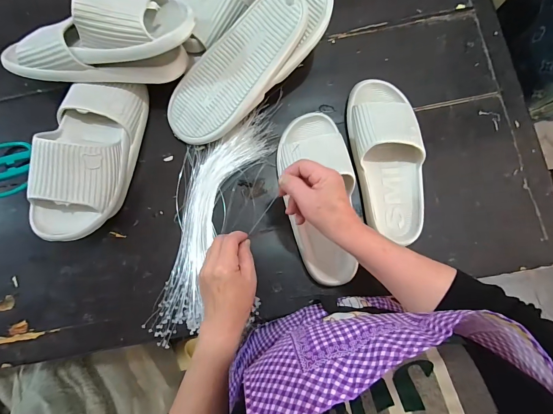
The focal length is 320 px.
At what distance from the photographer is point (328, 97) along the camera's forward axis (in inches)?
21.26

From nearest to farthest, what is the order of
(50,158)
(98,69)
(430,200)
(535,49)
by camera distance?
(50,158), (98,69), (430,200), (535,49)

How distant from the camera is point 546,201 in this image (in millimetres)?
521

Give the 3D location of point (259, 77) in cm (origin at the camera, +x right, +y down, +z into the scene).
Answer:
(-2.4, -18.4, 45.0)

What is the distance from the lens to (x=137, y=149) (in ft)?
1.647

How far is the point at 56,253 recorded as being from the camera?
0.480 m

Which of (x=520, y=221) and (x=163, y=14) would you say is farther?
(x=520, y=221)

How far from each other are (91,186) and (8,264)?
0.200 m

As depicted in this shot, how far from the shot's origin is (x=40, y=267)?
47.7 cm

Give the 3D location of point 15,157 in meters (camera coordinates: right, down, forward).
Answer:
(-0.416, -0.079, 0.503)

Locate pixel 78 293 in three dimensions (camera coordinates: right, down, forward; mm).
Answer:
(-294, 129, 471)

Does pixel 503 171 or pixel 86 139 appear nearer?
pixel 86 139

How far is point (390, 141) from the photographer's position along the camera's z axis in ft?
1.494

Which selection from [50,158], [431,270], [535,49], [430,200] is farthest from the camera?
[535,49]

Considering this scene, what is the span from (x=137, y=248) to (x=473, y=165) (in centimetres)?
55.4

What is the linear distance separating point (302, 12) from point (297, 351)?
1.375 feet

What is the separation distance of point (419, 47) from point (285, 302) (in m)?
0.495

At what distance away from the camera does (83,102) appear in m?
0.461

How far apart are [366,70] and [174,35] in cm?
31.8

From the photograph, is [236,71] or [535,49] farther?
[535,49]

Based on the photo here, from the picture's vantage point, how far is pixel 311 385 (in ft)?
0.763

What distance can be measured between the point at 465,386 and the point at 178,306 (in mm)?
368

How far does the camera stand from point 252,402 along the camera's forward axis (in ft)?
0.804
